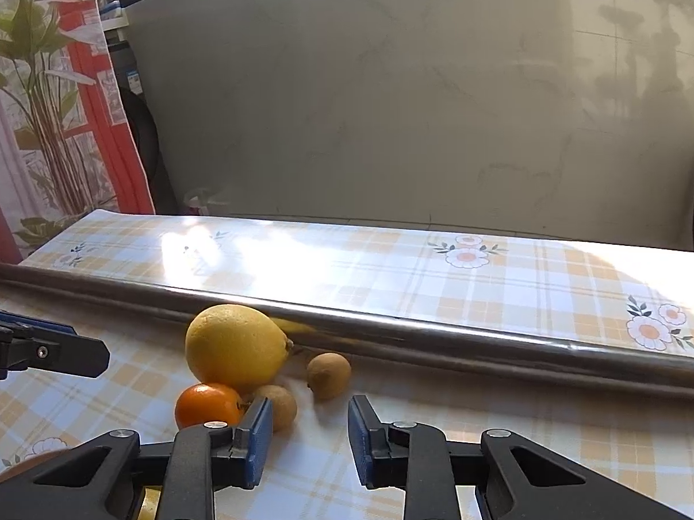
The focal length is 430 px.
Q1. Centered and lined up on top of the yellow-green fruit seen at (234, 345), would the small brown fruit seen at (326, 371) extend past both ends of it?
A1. no

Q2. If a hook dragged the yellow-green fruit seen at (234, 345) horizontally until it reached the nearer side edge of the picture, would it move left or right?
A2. left

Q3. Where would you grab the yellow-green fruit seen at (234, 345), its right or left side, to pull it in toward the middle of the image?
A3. right

